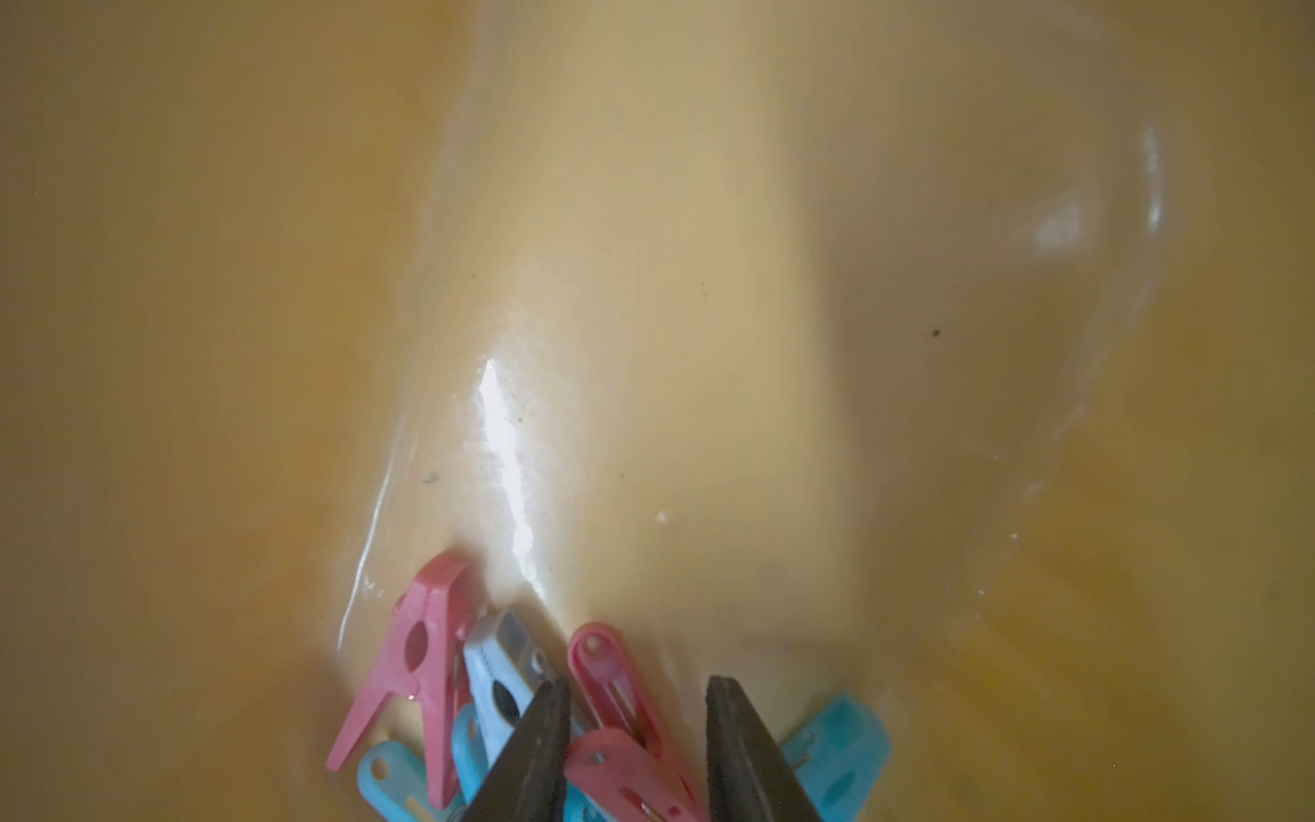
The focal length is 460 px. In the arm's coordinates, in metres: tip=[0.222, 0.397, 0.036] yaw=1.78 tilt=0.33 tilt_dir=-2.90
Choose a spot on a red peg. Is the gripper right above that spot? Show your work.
Red peg: at (627, 771)
Spot straight below the gripper: (641, 661)
Gap right in the picture ≈ -0.003 m
Gap up in the picture ≈ -0.014 m
Picture right, in the arm's axes = (cos(yaw), sin(yaw)) = (cos(1.78), sin(1.78)) = (-0.208, 0.978)
Picture up, in the arm's axes = (-sin(yaw), cos(yaw)) = (-0.978, -0.208)
Move = gap right · picture right + gap up · picture up = -0.003 · (-0.208, 0.978) + (-0.014) · (-0.978, -0.208) = (0.014, 0.000) m
Goal = tip + move = (0.222, 0.397) + (0.014, 0.000) = (0.236, 0.397) m
Distance to move = √(0.014² + 0.000²) = 0.014 m
Lined up (within 0.02 m)? 0.014 < 0.02, so yes
